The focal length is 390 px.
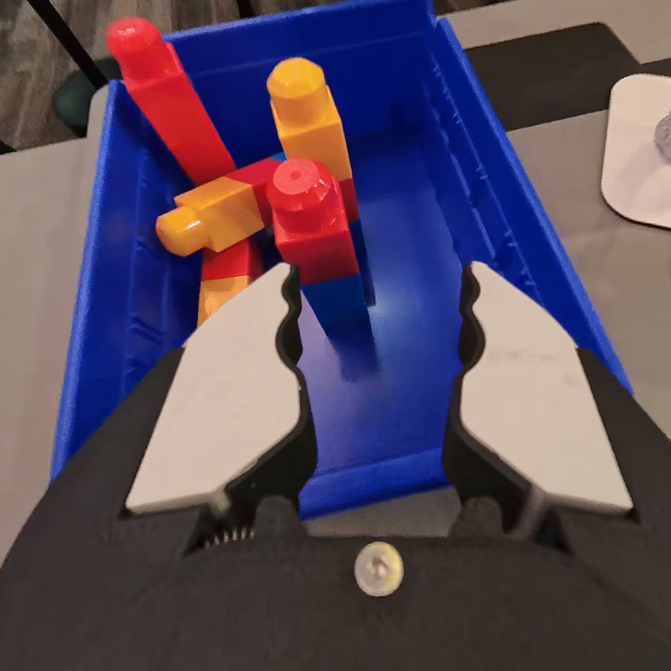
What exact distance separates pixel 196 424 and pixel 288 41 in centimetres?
28.1

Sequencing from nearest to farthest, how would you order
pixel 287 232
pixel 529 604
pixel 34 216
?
pixel 529 604, pixel 287 232, pixel 34 216

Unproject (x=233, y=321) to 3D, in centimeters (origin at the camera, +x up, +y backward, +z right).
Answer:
(0.4, -10.2, -2.5)

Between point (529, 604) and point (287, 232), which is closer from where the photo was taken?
point (529, 604)

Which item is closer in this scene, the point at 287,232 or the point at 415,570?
the point at 415,570

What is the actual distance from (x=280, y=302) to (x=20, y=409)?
0.332 meters

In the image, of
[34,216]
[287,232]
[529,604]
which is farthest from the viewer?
[34,216]

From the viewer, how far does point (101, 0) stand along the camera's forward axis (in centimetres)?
180.2

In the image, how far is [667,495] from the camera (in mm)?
58

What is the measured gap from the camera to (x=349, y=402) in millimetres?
254

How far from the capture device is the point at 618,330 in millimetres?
238

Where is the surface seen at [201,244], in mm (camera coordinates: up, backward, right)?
(57, -244, -80)

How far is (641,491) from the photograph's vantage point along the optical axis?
59 mm

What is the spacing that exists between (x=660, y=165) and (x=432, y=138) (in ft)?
0.607

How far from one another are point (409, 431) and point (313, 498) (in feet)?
0.261

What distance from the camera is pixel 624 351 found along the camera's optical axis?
233mm

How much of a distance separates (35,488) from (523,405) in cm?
35.7

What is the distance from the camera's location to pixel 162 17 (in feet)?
5.551

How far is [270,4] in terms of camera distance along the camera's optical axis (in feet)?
5.334

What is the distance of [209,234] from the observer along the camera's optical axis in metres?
0.241

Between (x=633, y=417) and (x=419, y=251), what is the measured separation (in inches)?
8.86

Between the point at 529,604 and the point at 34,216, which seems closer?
the point at 529,604

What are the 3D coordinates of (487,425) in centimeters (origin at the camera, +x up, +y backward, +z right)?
(-1.6, -7.1, 2.8)
